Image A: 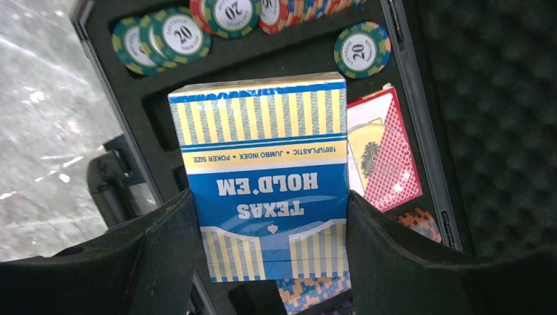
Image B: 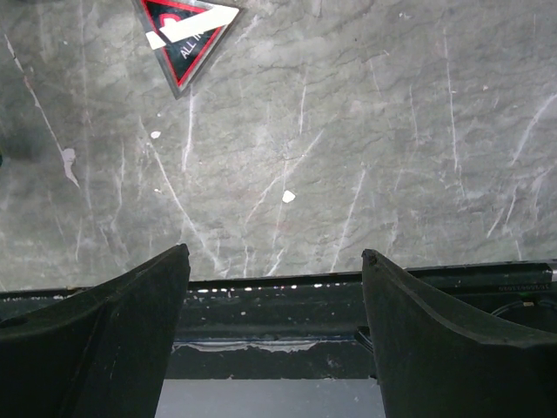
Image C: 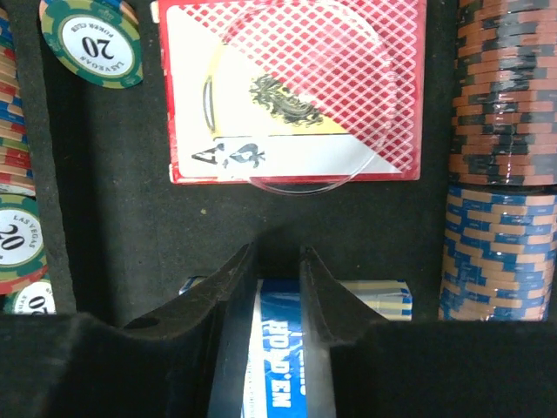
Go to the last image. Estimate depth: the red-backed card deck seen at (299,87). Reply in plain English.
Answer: It's about 0.125 metres away.
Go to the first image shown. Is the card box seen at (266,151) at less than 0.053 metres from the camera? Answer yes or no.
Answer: no
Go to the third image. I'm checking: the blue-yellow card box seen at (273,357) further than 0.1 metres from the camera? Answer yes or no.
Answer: yes
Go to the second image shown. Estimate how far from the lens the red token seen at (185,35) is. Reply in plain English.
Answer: Estimated at 0.231 metres.
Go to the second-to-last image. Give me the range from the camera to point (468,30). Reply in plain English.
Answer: Approximately 0.209 metres.
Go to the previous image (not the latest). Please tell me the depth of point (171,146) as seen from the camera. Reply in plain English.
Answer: It's about 0.278 metres away.
